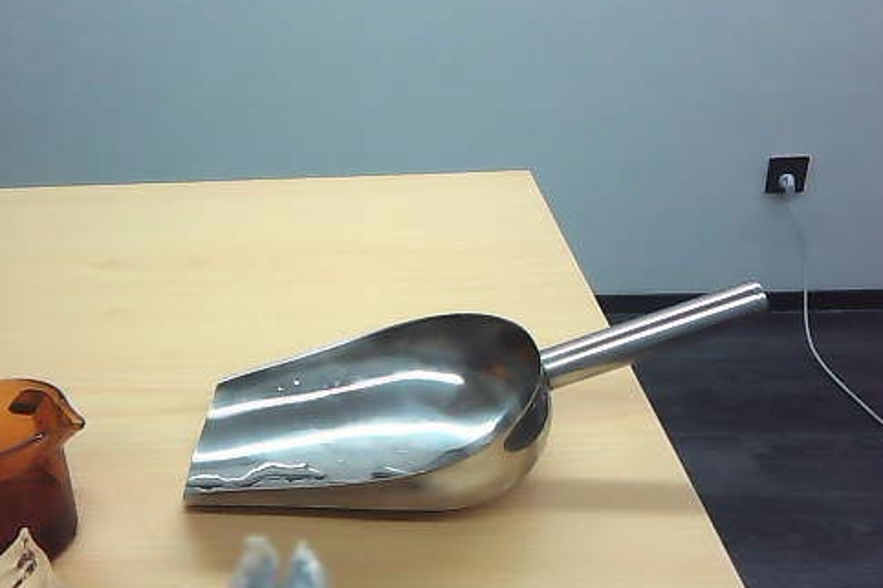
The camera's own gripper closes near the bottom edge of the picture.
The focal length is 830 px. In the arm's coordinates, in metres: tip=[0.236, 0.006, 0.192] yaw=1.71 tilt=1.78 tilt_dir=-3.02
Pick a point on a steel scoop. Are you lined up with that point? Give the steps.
Steel scoop: at (378, 422)
Spot straight below the gripper: below the image
Gap right in the image ≈ 0.006 m
Gap up in the image ≈ 0.262 m
Image right, in the arm's axes = (cos(yaw), sin(yaw)) = (cos(1.71), sin(1.71)) = (-0.139, 0.990)
Image up, in the arm's axes = (-sin(yaw), cos(yaw)) = (-0.990, -0.139)
Move = gap right × image right + gap up × image up = 0.006 × (-0.139, 0.990) + 0.262 × (-0.990, -0.139) = (-0.260, -0.030) m
New position = tip + move = (0.236, 0.006) + (-0.260, -0.030) = (-0.024, -0.024) m
Length of the move = √((-0.260)² + (-0.030)²) = 0.262 m
Lined up (within 0.02 m)? 0.262 ≥ 0.02, so no
